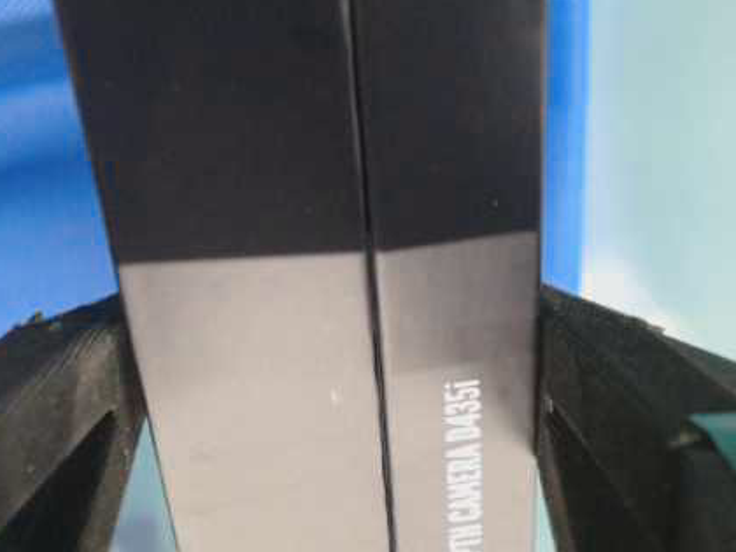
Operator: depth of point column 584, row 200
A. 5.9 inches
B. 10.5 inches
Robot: B
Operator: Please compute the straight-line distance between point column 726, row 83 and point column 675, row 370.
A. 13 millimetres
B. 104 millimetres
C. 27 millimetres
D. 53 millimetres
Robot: B
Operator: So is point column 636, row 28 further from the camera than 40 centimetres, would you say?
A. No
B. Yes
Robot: A
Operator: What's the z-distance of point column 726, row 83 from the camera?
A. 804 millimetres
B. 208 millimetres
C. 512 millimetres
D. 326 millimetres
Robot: B
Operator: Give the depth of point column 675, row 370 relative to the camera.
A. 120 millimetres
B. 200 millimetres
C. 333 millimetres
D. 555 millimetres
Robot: A
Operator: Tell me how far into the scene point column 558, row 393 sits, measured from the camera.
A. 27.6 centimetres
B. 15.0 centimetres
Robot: B
